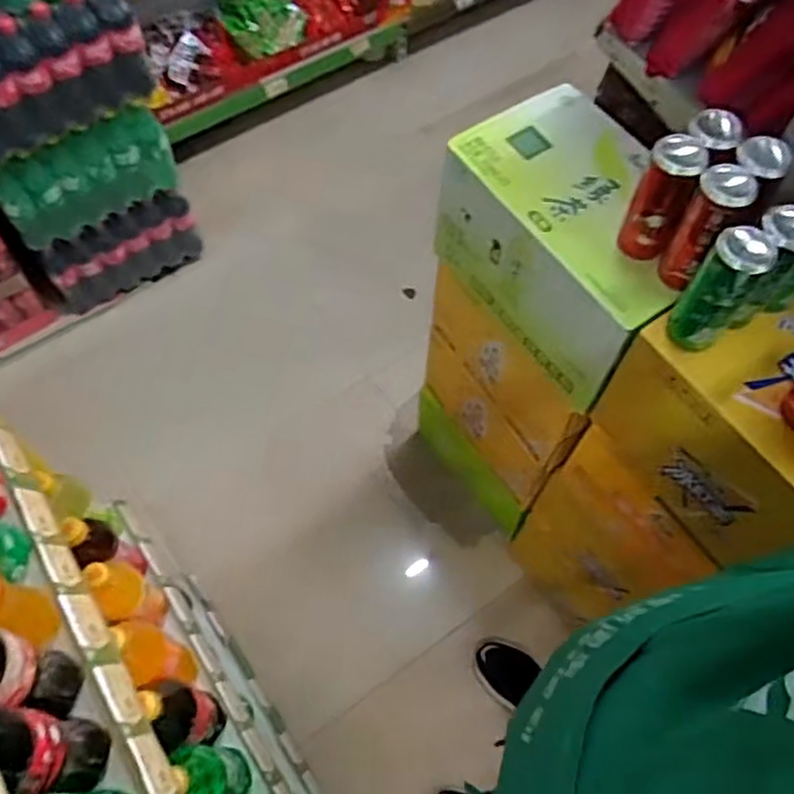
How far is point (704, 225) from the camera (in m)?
0.754
